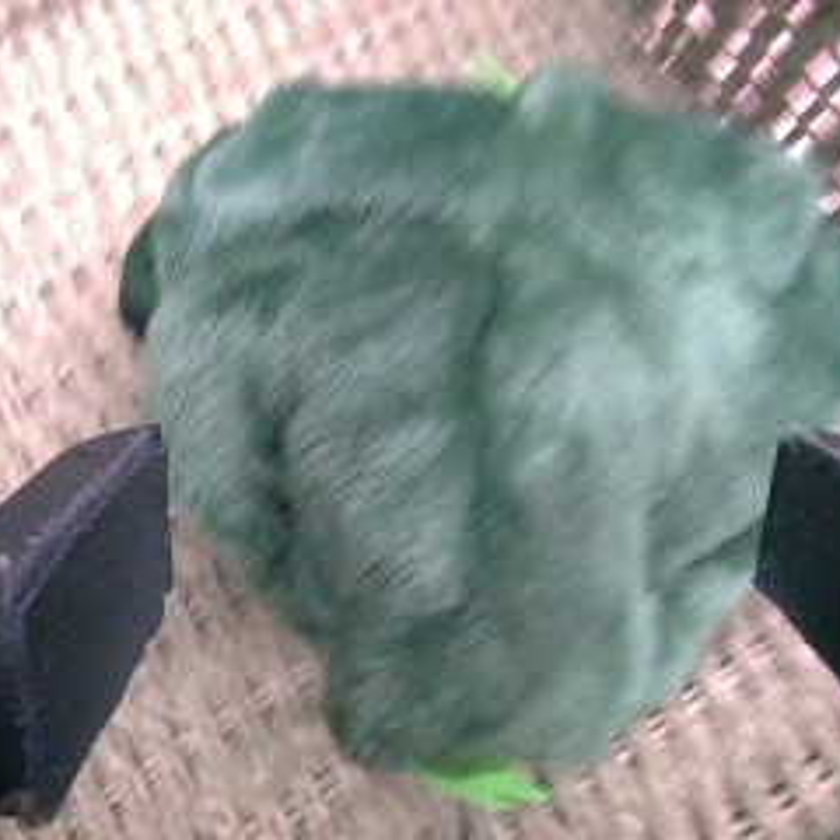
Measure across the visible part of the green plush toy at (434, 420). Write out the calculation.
Actual size: about 12.5 cm
Edges: (311, 637), (617, 102)
Apparent size = sqrt((617 - 311)^2 + (637 - 102)^2) = 616 px
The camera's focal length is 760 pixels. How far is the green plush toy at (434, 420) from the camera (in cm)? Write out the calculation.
Depth = focal length * actual size / apparent size = 760 * 12.5 / 616 = 15.4 cm
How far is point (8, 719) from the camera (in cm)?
6.4
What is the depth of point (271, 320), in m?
0.154
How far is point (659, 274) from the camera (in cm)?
14.0
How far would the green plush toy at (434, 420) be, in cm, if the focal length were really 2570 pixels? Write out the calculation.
Depth = focal length * actual size / apparent size = 2570 * 12.5 / 616 = 52.2 cm
